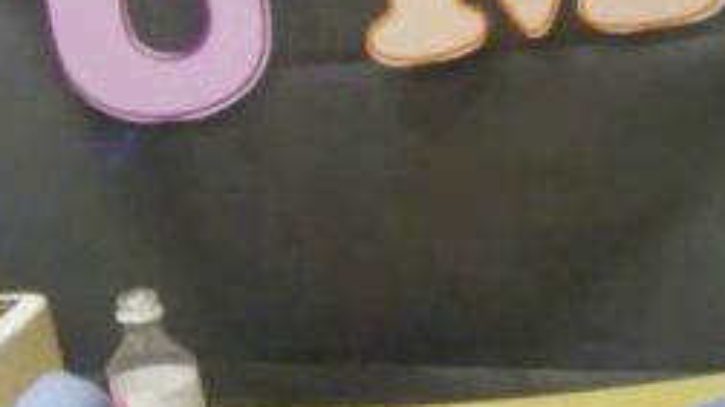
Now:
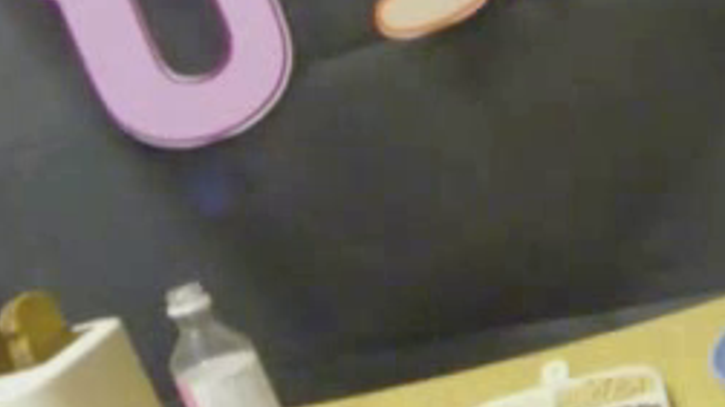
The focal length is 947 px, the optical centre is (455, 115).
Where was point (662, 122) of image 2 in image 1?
[617, 197]
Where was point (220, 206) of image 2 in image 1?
[157, 188]
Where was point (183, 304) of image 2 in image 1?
[135, 311]
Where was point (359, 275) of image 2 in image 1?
[279, 286]
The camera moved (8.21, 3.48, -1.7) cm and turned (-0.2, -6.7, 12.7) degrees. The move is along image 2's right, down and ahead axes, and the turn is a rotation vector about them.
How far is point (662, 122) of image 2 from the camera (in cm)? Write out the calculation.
Match in image 1: (617, 197)
Lens distortion: too large to triangulate
Estimated depth ≈ 95.9 cm
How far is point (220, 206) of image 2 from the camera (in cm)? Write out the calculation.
Match in image 1: (157, 188)
Lens distortion: too large to triangulate
Estimated depth ≈ 107.0 cm
